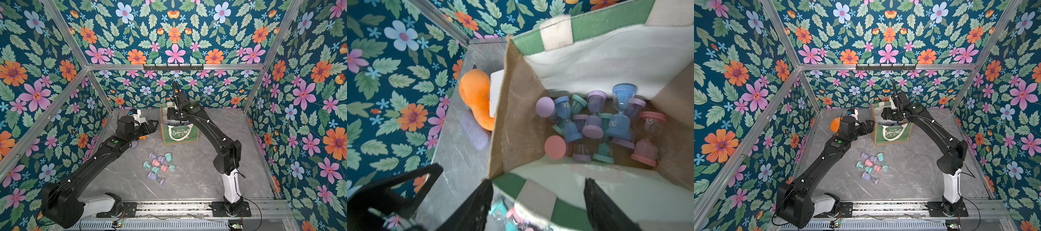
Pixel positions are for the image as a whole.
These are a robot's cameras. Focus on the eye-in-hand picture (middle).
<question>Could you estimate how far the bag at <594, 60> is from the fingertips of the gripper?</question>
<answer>191 millimeters</answer>
